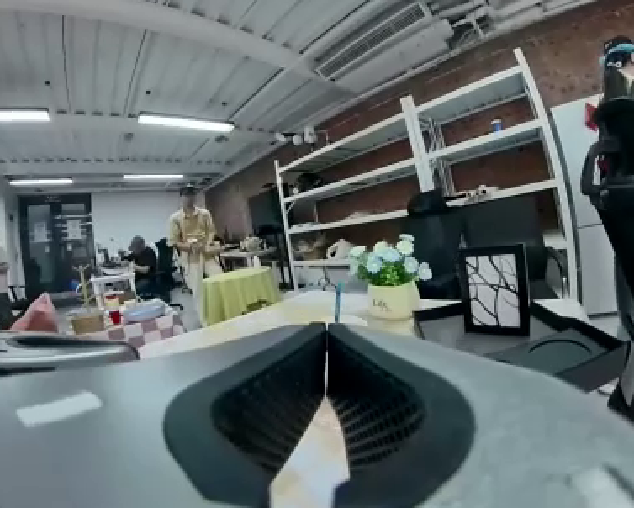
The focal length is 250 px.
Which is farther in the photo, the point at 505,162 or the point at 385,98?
the point at 385,98

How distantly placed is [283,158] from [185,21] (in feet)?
8.596

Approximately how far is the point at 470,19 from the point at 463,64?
1.714 ft

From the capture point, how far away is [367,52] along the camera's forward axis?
6.160 feet

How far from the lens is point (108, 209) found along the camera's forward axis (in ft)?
14.805

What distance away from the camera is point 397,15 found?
1.485 meters

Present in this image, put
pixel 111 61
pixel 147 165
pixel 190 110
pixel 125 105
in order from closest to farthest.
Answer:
pixel 111 61, pixel 125 105, pixel 190 110, pixel 147 165

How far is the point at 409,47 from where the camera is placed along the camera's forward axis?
180.3cm

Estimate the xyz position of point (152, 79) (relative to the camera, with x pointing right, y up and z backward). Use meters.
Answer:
(-1.873, 1.815, -2.111)

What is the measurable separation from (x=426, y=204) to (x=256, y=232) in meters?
3.155

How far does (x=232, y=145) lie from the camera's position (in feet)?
14.302

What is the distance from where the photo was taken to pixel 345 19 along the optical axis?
170.3 cm

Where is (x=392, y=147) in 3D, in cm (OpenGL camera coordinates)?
(85.8, 118.7, -260.5)

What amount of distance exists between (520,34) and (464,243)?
7.046ft

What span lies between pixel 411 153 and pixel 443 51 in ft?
3.771

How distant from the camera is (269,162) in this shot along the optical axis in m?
4.113

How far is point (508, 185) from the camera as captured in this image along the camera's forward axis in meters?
1.876

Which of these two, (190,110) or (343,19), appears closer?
(343,19)

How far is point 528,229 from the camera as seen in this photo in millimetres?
1236

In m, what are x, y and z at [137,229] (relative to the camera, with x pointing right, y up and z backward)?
(-3.796, 0.373, -4.789)

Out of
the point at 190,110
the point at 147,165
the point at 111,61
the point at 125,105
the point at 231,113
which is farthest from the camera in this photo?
the point at 147,165

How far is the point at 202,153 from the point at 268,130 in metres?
1.526

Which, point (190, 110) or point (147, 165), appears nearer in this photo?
point (190, 110)
